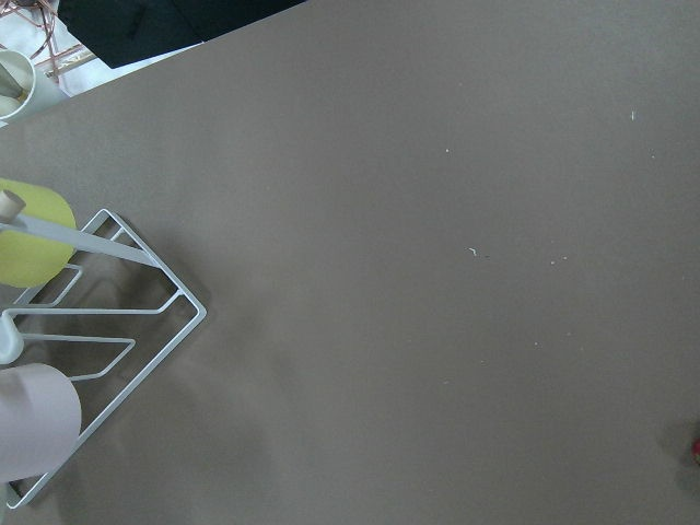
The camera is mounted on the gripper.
Based on this photo, what's the distance between the surface at column 100, row 195 and the surface at column 248, row 119? Roughly is fine. Use a full sentence.
Answer: distance from the surface at column 100, row 195 to the surface at column 248, row 119 is roughly 15 cm
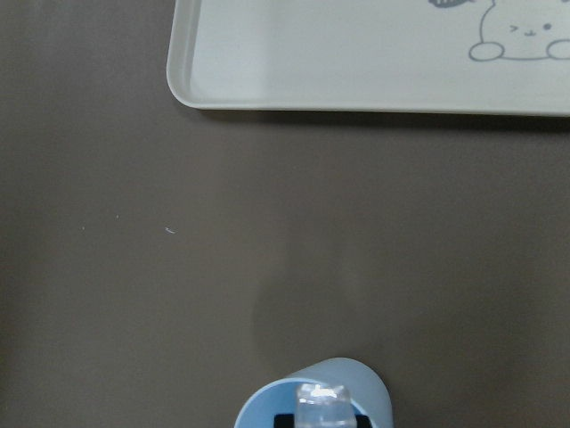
Based on this photo, what's the distance between the surface at column 69, row 87 and the surface at column 136, row 299? Roughly is fine. Use a full sentence.
Answer: distance from the surface at column 69, row 87 to the surface at column 136, row 299 is roughly 21 cm
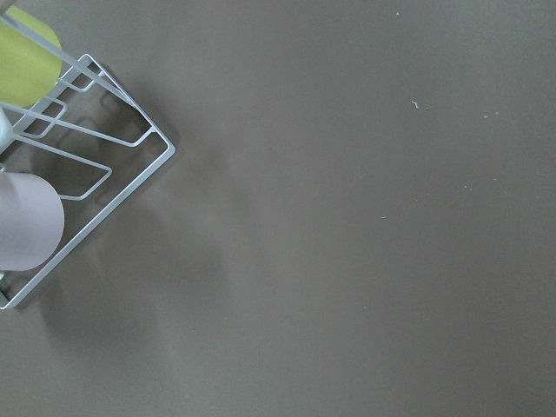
Based on this photo, what's the distance between the surface at column 236, row 286 and the surface at column 258, row 105? Roughly is fine. Use a full sentence.
Answer: distance from the surface at column 236, row 286 to the surface at column 258, row 105 is roughly 17 cm
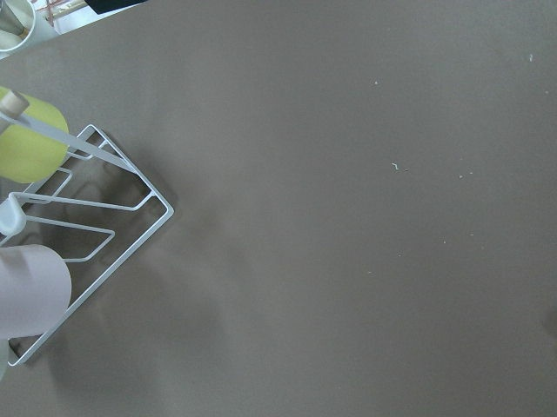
Based on this photo, what's the distance between the surface at column 179, row 33 and the surface at column 447, row 22? Roughly is fine. Use a full sentence.
Answer: distance from the surface at column 179, row 33 to the surface at column 447, row 22 is roughly 28 cm
